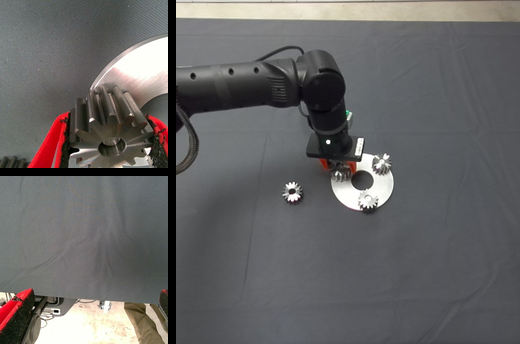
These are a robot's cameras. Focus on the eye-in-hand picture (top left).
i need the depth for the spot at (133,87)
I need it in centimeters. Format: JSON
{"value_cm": 9.0}

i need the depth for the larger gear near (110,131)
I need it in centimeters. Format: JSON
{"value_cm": 6.9}

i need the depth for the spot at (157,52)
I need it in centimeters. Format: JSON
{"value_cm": 8.0}

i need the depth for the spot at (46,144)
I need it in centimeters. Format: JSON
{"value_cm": 6.5}

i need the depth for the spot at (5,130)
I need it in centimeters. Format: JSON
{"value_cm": 12.0}

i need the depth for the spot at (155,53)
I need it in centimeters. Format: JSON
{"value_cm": 8.1}

